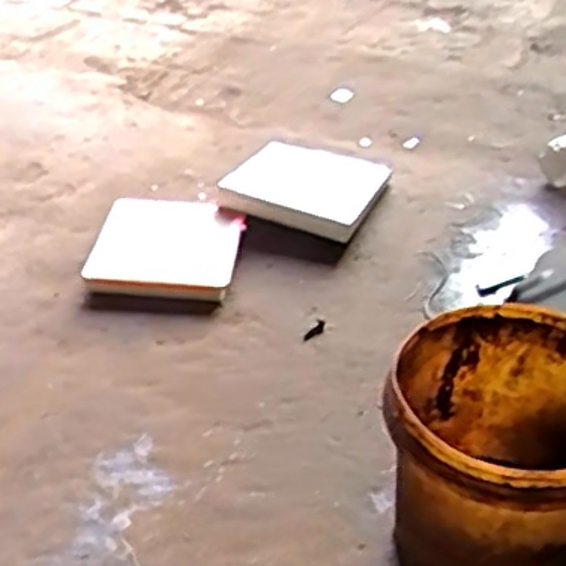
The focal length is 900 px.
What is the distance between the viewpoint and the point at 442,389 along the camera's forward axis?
1.100m

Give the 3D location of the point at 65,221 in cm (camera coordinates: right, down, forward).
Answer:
(-40.3, -11.3, 167.7)

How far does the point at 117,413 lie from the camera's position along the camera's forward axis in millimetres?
1316

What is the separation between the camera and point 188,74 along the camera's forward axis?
7.856 feet

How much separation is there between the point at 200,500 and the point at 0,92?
1.446 m

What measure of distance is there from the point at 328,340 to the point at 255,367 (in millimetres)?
130

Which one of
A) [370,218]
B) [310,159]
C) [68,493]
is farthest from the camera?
[310,159]

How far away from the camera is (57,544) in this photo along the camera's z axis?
3.684 feet

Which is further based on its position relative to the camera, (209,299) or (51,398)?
(209,299)

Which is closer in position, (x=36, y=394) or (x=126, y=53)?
(x=36, y=394)

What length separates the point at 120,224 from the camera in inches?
65.11

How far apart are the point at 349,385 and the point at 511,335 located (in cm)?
33.2

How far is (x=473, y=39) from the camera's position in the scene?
2.607 m

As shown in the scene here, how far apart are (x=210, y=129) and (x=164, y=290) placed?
0.661 m

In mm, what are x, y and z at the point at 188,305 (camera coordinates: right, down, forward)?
(-158, 38, 1505)

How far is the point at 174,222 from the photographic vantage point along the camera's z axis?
166.2 centimetres

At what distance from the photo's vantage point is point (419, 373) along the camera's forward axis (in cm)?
107.6

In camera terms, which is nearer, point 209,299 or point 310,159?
point 209,299

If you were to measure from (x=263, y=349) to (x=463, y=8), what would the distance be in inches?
68.69

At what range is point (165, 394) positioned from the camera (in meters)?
1.353

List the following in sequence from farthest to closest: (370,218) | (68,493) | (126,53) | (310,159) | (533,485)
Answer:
1. (126,53)
2. (310,159)
3. (370,218)
4. (68,493)
5. (533,485)

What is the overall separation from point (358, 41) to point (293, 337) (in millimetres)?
1512

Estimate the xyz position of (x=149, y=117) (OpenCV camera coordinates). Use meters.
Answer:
(-0.306, -0.378, 2.088)
